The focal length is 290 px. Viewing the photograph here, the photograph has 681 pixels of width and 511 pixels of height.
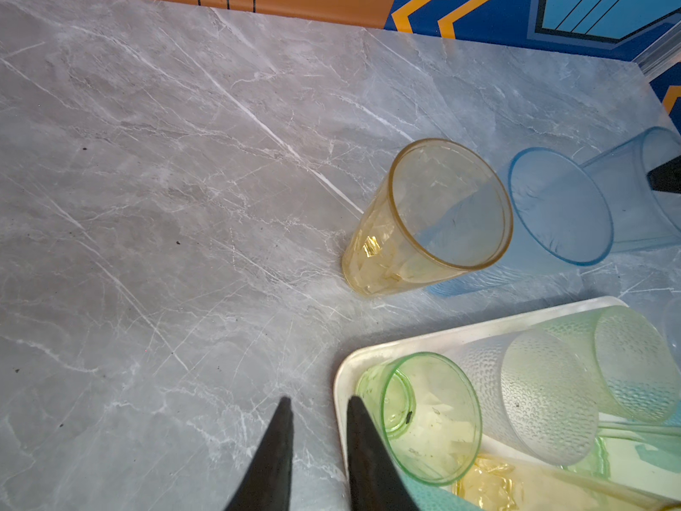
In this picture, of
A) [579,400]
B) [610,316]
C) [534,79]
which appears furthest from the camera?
[534,79]

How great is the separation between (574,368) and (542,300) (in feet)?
0.537

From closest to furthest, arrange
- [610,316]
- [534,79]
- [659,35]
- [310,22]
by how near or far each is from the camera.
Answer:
[610,316] < [310,22] < [534,79] < [659,35]

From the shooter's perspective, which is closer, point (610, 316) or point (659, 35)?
point (610, 316)

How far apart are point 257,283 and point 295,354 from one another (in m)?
0.070

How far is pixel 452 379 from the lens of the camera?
218 millimetres

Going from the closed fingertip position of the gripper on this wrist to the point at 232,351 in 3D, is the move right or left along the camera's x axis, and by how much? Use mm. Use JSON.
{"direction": "left", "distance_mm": 88}

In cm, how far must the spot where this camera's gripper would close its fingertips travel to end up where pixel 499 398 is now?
15.0

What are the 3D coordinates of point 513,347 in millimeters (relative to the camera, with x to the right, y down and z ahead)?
(116, 58, 204)

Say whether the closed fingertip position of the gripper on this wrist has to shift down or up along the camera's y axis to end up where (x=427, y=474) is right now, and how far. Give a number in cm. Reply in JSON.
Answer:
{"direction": "down", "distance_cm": 8.1}

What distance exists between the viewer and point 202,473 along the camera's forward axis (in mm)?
214

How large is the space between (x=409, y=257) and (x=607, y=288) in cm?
37.3

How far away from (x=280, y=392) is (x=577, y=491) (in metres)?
0.205

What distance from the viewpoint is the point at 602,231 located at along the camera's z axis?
0.693 feet

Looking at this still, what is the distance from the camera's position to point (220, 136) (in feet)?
0.993

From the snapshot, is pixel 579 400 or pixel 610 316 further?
pixel 610 316

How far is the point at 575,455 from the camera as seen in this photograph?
19.3 cm

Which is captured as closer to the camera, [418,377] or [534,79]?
[418,377]

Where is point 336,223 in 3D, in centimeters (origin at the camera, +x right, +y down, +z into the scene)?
(-0.6, -3.2, 31.1)

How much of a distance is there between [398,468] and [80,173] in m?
0.348

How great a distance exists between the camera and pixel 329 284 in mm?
287

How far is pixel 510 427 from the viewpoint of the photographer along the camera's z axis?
0.188 metres

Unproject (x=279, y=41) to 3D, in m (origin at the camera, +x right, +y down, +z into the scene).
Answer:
(-0.081, -0.262, 0.368)

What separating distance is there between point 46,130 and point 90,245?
0.122 m

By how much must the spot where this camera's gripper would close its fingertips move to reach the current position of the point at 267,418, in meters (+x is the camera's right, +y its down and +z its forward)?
(-0.054, 0.077, 0.143)

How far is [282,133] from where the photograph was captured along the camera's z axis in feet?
1.069

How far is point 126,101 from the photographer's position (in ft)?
0.932
